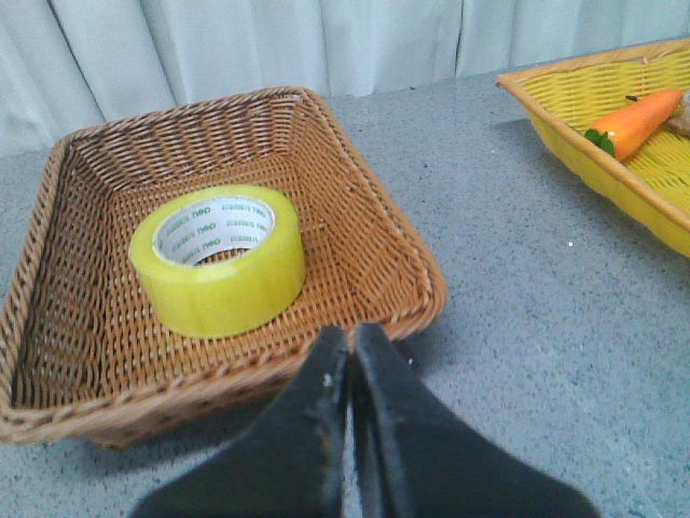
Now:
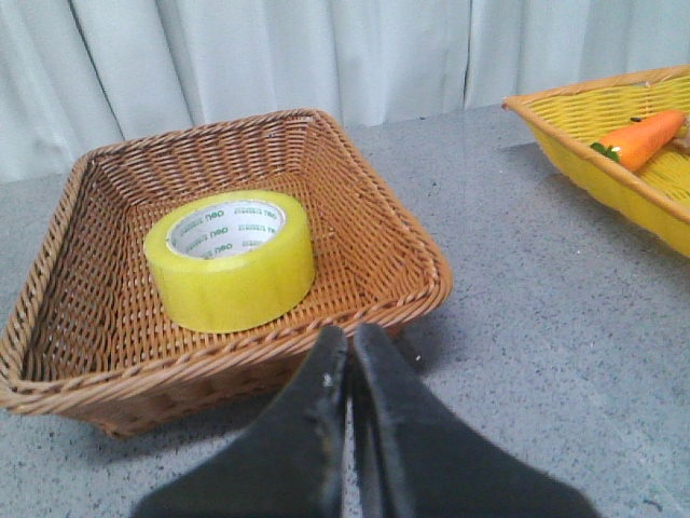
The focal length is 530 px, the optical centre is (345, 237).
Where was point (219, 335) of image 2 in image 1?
[210, 340]
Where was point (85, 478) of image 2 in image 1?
[82, 492]
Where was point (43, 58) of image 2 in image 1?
[11, 31]
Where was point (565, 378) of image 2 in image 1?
[555, 382]
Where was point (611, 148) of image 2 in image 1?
[607, 133]
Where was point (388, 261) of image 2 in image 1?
[380, 263]
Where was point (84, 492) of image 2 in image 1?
[82, 507]
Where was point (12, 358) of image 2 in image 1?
[1, 383]
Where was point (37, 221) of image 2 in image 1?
[15, 207]
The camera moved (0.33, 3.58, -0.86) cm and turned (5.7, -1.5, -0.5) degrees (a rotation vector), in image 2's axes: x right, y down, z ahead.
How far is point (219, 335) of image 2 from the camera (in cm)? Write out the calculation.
Match in image 1: (210, 340)
Lens distortion: small
Without the rotation = (210, 340) rotated by (-5.7, 1.5, 0.5) degrees = (220, 394)
Disparity in y = 394 - 335 = 59 px
Pixels from centre = 394 - 237 = 157 px
Depth = (focal length * move down - pixels from centre * move ahead) / disparity = (530 * 3.58 - 157 * (-0.86)) / 59 = (1897.4 - (-135.02)) / 59 = 2032.42 / 59 = 34.4 cm
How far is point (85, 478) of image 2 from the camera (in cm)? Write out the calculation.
Match in image 1: (82, 492)
Lens distortion: small
Without the rotation = (82, 492) rotated by (-5.7, 1.5, 0.5) degrees = (83, 554)
Disparity in y = 554 - 478 = 76 px
Pixels from centre = 554 - 237 = 317 px
Depth = (focal length * move down - pixels from centre * move ahead) / disparity = (530 * 3.58 - 317 * (-0.86)) / 76 = (1897.4 - (-272.62)) / 76 = 2170.02 / 76 = 28.6 cm
